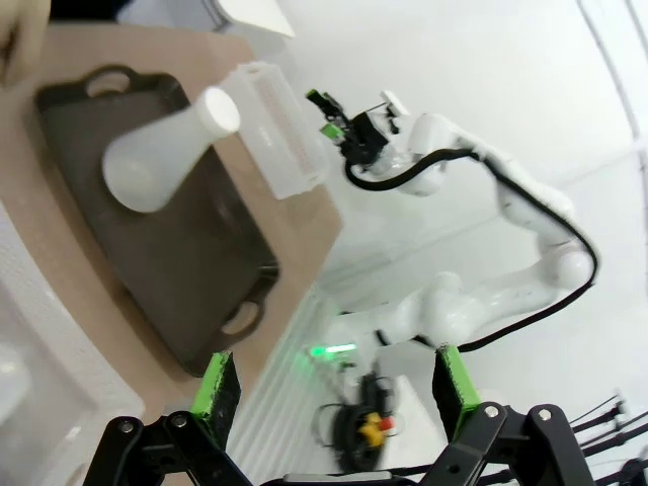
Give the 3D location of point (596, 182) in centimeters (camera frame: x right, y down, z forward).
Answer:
(122.8, -29.3, 131.6)

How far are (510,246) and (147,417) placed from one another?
1690mm

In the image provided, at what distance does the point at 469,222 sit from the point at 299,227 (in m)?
1.111

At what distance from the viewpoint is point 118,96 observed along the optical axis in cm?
43.7

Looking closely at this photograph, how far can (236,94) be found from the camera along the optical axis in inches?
25.85

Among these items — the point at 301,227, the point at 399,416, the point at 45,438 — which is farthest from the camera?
the point at 399,416

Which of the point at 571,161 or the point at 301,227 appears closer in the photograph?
the point at 301,227

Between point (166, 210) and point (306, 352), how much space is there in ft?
1.953

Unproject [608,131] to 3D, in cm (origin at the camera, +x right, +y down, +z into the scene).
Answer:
(123.6, -50.8, 120.3)

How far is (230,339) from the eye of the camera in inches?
18.43

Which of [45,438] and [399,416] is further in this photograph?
[399,416]

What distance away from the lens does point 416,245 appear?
1765 millimetres

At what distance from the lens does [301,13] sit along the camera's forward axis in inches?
54.94

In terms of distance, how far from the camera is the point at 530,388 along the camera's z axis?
179.0cm

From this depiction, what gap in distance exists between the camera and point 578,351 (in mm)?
1635

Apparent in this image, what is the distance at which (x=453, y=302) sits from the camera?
858 millimetres

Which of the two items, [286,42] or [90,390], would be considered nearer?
[90,390]

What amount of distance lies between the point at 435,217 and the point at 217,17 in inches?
49.90

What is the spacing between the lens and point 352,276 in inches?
75.91

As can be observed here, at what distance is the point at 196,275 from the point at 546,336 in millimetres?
1824

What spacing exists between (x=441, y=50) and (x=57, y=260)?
4.983 feet

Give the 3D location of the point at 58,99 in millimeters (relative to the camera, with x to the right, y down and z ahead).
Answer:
(-318, -177, 333)

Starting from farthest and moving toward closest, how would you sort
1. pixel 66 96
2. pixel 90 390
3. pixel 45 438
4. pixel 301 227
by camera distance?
pixel 301 227, pixel 66 96, pixel 90 390, pixel 45 438
